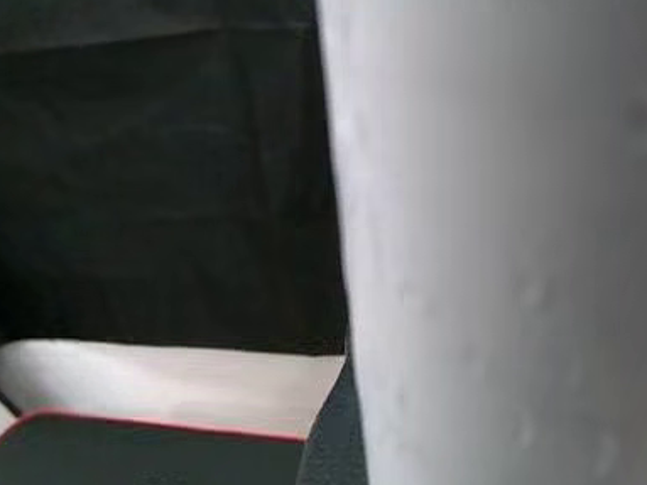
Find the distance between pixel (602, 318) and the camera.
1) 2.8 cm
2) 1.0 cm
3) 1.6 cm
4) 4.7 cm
4
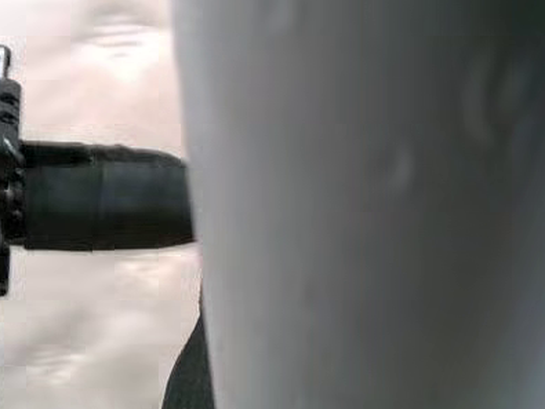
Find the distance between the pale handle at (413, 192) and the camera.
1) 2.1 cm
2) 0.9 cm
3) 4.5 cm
3
